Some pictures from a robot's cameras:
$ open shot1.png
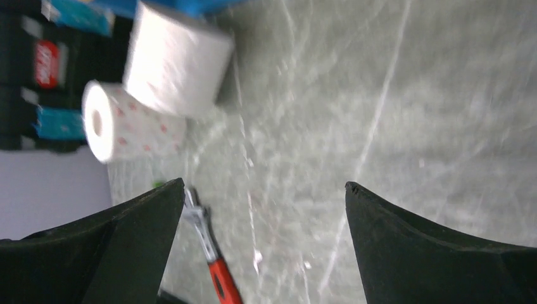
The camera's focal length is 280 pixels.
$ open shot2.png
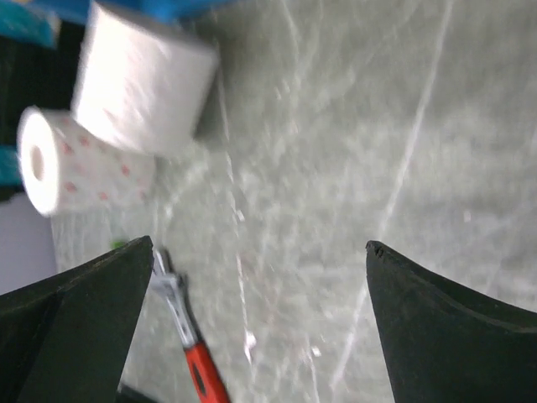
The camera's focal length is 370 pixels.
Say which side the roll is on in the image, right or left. Left.
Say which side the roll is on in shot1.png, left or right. Left.
